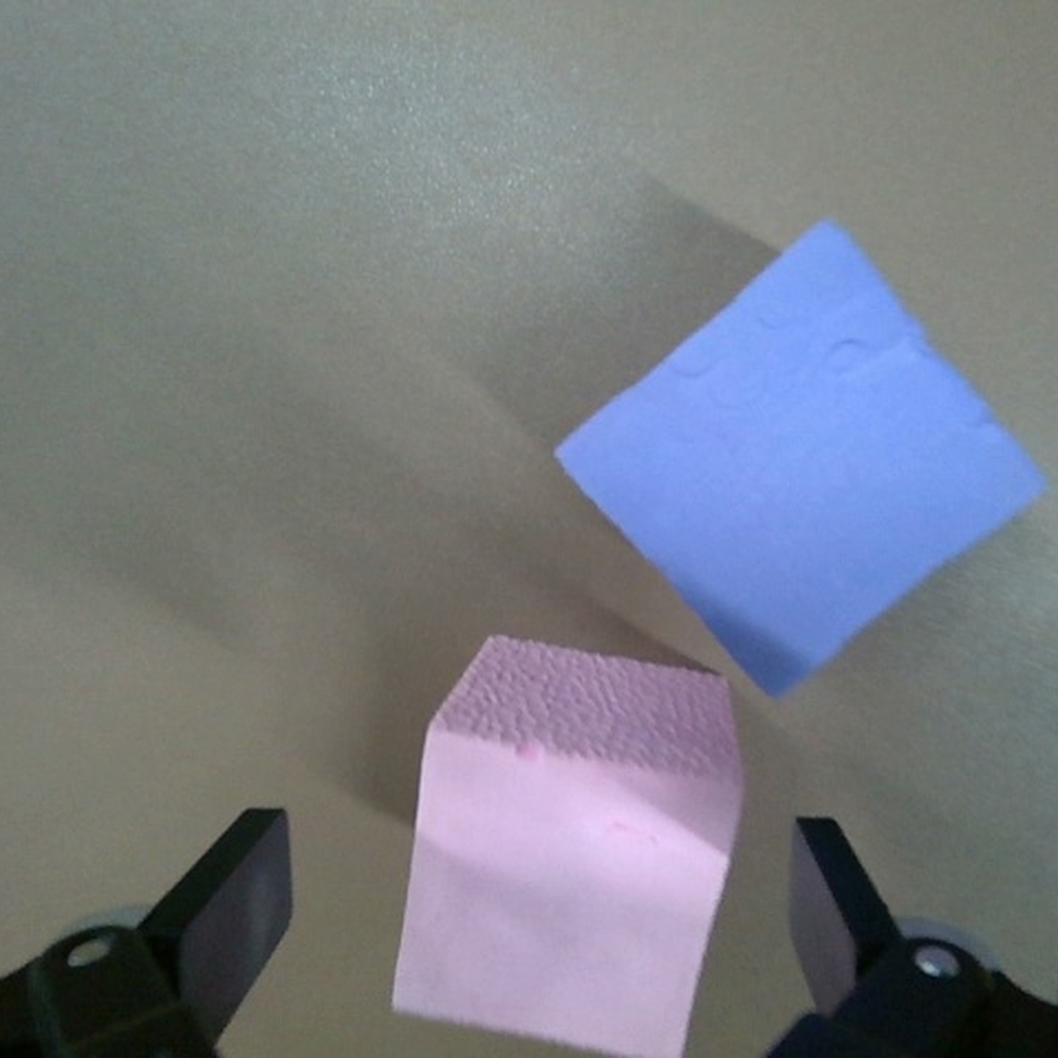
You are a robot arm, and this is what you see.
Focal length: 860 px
> Jaw opening for the light blue block located at (801, 461), in cm? Tell me briefly.
About 5.8 cm across.
> What's the spatial distance between the light blue block located at (801, 461) and the pink block located at (580, 772), in cm? Tell me briefly.
Looks like 6.9 cm.
